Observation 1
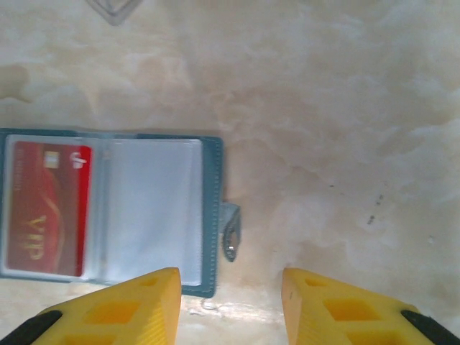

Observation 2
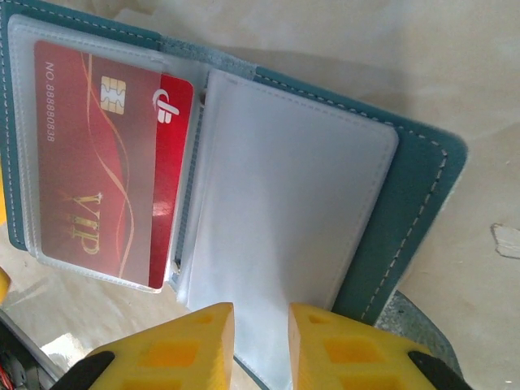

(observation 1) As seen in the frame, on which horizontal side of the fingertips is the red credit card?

left

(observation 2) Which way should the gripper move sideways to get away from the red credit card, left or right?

right

